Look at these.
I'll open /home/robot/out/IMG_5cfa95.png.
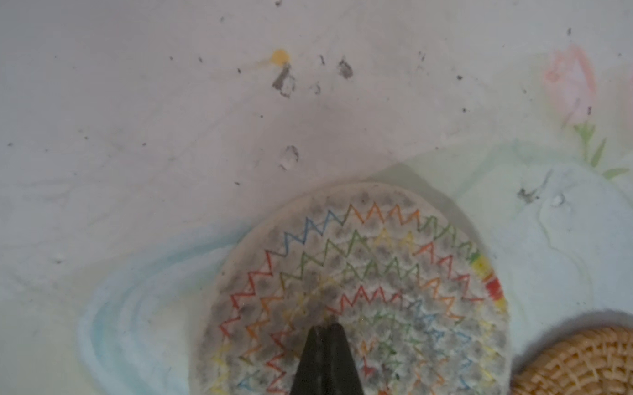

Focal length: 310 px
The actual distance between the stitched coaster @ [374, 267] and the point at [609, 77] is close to 113 mm.
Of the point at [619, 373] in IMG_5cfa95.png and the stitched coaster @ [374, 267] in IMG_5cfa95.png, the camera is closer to the stitched coaster @ [374, 267] in IMG_5cfa95.png.
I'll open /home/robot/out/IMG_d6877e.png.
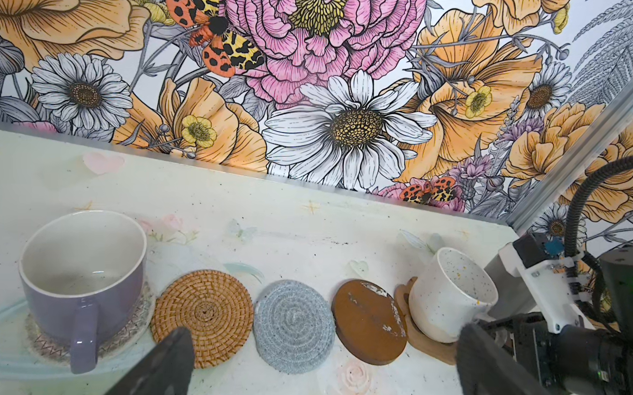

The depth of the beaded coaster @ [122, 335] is 320 mm.
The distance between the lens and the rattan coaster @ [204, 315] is 363 mm.
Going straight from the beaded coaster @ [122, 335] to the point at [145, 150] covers 327 mm.
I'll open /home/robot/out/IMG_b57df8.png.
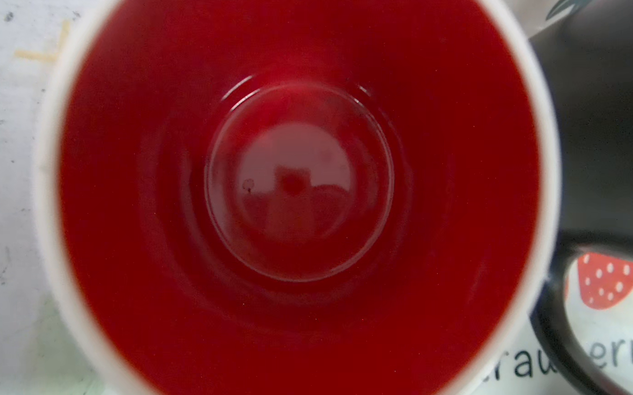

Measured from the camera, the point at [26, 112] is 125 mm away.
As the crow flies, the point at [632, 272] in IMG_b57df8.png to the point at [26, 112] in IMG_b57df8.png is 274 mm.
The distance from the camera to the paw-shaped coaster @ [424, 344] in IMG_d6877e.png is 440 mm.
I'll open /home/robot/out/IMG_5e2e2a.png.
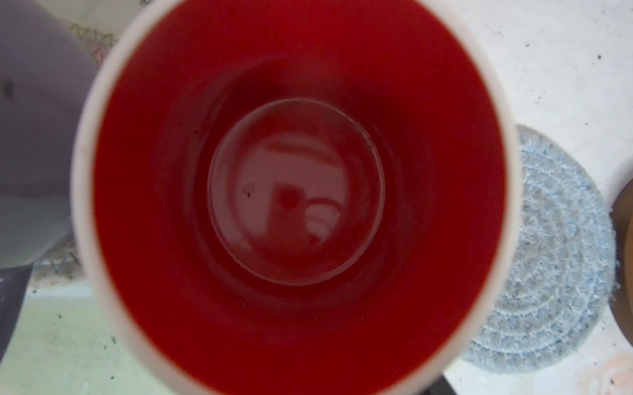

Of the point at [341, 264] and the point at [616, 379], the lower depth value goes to the point at [341, 264].
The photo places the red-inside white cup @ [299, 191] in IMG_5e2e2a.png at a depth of 135 mm.
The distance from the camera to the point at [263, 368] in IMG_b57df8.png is 69 mm.
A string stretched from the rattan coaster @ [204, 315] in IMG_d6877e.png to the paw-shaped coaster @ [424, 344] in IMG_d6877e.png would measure 294 mm.
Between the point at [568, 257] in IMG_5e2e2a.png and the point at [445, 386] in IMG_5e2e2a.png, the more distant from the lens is the point at [568, 257] in IMG_5e2e2a.png.
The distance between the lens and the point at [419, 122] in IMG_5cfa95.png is 101 mm.
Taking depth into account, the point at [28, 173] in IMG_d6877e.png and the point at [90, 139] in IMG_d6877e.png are 122 mm apart.
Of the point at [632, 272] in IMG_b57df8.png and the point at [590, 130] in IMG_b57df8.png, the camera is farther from the point at [632, 272] in IMG_b57df8.png.
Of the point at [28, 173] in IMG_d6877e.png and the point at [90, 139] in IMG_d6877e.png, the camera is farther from the point at [90, 139] in IMG_d6877e.png.
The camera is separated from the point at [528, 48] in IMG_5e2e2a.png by 158 mm.
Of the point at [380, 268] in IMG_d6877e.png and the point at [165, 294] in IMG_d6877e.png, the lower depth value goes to the point at [165, 294] in IMG_d6877e.png.
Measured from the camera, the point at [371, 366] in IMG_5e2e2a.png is 67 mm away.
